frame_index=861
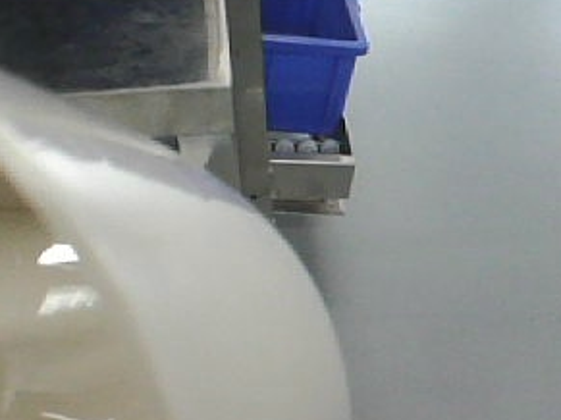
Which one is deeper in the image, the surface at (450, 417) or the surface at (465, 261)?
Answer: the surface at (465, 261)
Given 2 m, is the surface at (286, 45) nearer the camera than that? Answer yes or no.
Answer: yes
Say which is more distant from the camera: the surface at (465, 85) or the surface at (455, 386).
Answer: the surface at (465, 85)
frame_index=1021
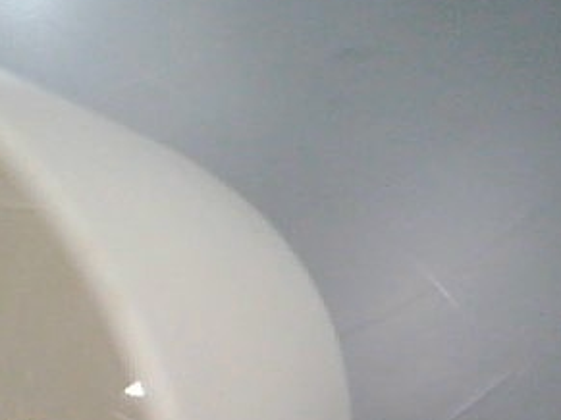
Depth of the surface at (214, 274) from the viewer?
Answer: approx. 0.11 m
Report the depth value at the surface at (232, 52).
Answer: approx. 1.94 m
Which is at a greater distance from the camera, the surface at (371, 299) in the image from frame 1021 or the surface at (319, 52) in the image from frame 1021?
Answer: the surface at (319, 52) in the image from frame 1021
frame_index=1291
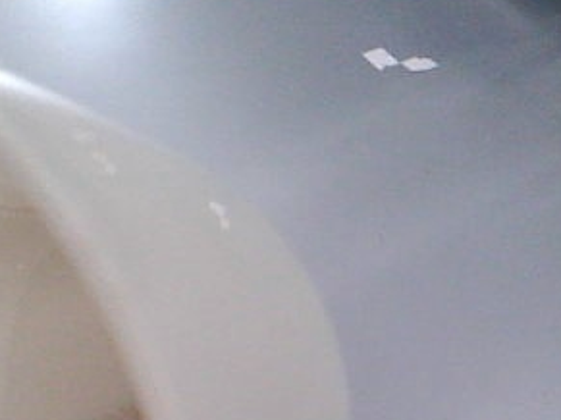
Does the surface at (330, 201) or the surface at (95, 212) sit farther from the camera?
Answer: the surface at (330, 201)
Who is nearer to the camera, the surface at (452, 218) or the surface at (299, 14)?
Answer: the surface at (452, 218)
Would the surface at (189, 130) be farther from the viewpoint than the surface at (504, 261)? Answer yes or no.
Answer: yes
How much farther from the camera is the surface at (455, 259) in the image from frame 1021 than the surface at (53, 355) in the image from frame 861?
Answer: 1.32 m
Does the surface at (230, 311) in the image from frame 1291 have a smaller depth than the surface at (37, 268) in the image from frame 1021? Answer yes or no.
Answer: yes
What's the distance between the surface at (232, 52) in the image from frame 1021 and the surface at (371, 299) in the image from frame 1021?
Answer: approx. 0.72 m
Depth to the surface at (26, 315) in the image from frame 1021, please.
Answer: approx. 0.16 m
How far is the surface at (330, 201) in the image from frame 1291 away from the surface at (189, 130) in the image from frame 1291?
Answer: approx. 0.33 m
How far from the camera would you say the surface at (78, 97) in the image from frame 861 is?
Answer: approx. 0.65 m
